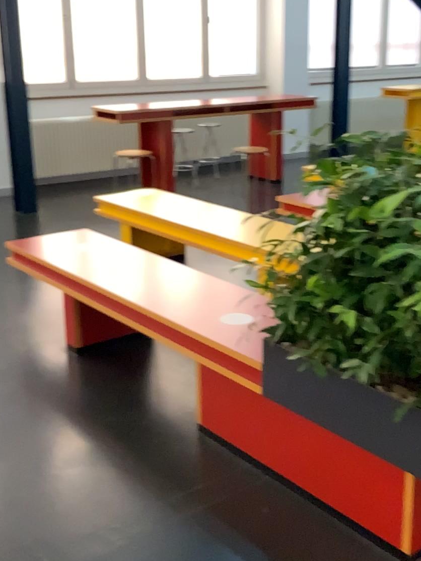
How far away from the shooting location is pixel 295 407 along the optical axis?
276cm

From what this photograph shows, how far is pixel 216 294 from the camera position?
3552mm

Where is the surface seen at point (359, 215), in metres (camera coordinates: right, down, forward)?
(0.45, -0.20, 2.40)

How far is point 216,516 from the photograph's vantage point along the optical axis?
9.04 feet

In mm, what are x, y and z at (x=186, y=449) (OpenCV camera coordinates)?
(-94, 657, 3187)

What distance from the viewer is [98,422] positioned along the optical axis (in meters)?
3.40

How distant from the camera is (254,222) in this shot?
4915 millimetres

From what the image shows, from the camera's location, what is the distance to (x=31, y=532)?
2689 millimetres

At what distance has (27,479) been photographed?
299 centimetres

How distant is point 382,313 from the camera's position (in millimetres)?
2376

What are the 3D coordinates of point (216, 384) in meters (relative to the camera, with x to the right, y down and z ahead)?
(0.02, 0.40, 3.12)

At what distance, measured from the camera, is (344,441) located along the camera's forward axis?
2567 millimetres
